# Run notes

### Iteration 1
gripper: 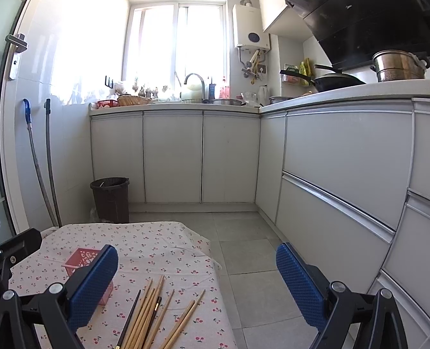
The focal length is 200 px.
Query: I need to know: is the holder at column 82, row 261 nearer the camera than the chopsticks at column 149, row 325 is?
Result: no
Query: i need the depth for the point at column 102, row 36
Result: 44.0 in
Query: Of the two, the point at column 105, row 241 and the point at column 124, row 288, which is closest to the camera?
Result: the point at column 124, row 288
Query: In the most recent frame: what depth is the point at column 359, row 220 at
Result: 18.5 in

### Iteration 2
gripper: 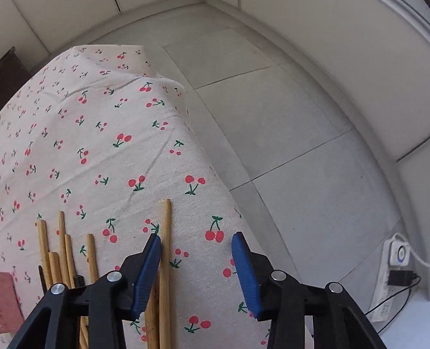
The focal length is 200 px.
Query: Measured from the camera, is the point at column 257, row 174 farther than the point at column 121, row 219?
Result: yes
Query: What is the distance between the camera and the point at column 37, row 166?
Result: 5.6 in
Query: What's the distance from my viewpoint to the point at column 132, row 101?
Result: 6.6 in
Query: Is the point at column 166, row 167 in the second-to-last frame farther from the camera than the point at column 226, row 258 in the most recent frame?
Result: yes
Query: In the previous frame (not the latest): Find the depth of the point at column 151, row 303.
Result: 12.6 in
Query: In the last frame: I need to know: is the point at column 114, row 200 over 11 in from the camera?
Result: no
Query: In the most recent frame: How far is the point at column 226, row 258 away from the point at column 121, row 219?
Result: 3.1 in
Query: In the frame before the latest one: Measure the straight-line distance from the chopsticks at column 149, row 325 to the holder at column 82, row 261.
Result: 8.1 in
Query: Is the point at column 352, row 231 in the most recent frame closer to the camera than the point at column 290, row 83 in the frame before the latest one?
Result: yes
